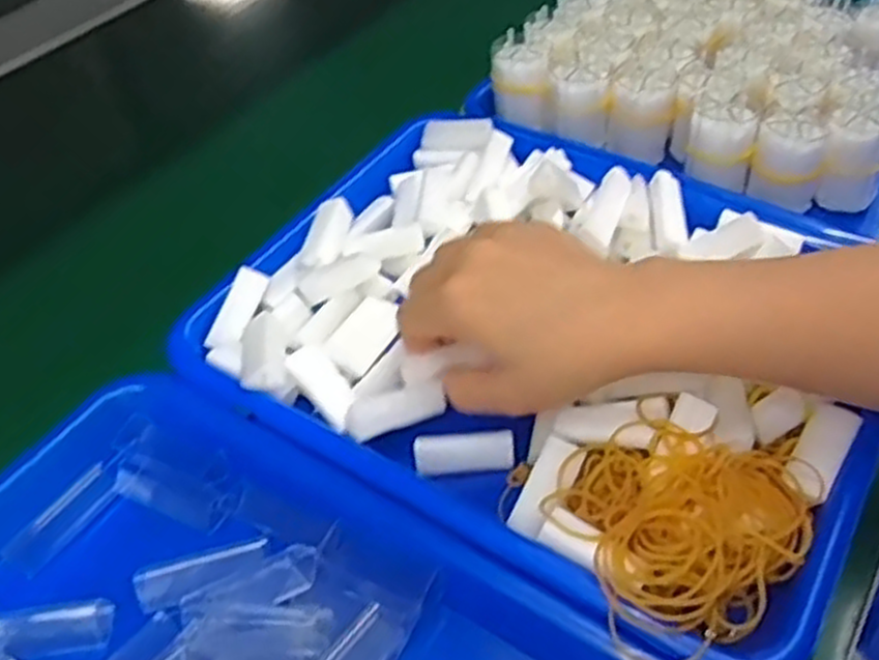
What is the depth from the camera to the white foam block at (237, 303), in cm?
43.3
